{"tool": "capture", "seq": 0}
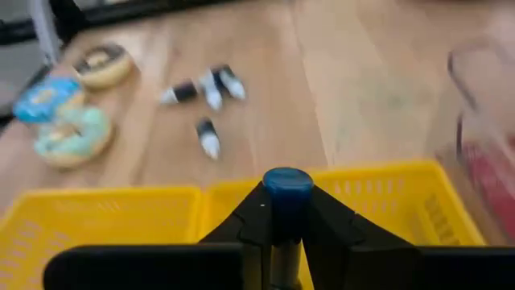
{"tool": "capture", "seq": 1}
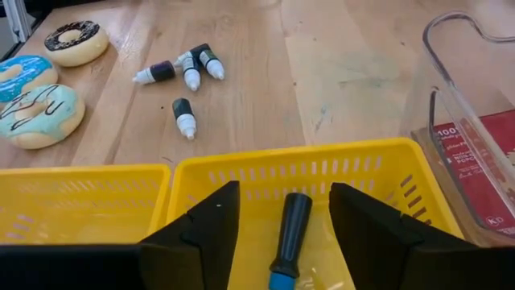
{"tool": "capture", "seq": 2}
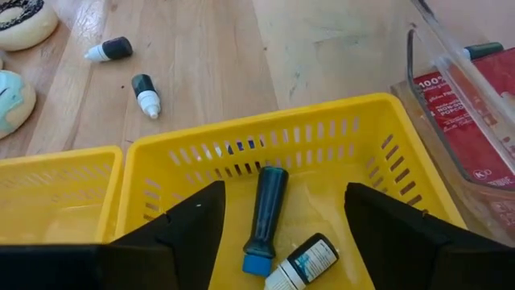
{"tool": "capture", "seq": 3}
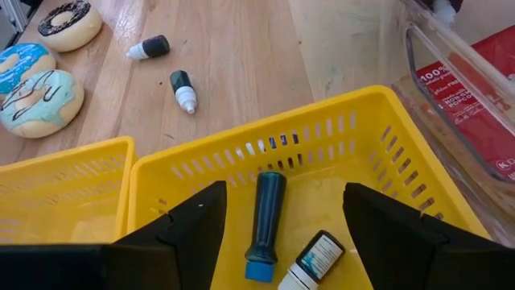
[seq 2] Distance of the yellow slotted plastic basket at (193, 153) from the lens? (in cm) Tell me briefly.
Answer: Roughly 15.7 centimeters from the viewpoint.
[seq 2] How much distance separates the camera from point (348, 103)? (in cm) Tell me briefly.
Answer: Estimated at 14.0 centimeters.
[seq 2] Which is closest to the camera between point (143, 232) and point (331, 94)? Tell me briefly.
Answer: Pretty sure it's point (143, 232).
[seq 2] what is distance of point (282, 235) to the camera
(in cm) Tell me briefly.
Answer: Maybe 16.4 centimeters.
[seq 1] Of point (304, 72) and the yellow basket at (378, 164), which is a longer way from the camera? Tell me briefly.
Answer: Point (304, 72) lies farther out.
